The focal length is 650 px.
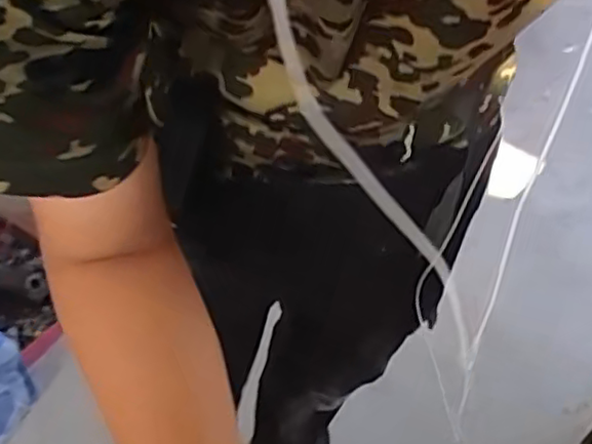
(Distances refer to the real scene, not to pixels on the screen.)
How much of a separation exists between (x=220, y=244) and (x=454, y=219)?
0.790 ft

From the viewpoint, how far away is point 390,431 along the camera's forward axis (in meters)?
1.279

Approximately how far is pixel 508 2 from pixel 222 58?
193mm

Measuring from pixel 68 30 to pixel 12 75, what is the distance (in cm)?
3.2

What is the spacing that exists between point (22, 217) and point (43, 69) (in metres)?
1.327

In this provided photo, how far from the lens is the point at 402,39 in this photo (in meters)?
0.420

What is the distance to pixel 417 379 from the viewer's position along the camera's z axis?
1.364 meters

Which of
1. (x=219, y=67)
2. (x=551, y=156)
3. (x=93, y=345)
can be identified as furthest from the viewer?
(x=551, y=156)

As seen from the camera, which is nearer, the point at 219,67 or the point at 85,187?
the point at 85,187

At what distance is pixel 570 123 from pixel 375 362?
4.454ft

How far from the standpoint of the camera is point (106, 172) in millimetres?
332

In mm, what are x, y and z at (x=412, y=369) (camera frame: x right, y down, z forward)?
(240, 308, 1370)

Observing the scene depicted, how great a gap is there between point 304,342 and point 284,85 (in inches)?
17.41

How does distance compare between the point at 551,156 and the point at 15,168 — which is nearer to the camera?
the point at 15,168

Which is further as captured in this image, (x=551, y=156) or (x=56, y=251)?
(x=551, y=156)

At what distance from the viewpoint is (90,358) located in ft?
1.219

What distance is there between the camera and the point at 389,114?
18.59 inches

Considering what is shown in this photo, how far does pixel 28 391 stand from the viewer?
1.155 meters

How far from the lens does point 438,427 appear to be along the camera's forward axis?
1.338 meters

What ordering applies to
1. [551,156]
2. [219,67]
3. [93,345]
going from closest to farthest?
[93,345] < [219,67] < [551,156]

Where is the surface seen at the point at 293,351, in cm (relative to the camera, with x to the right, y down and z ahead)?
(-0.4, 17.1, 85.7)

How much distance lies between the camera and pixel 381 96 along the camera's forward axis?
0.466 metres

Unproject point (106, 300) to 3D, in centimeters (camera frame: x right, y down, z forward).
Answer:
(-11.4, 4.7, 37.9)
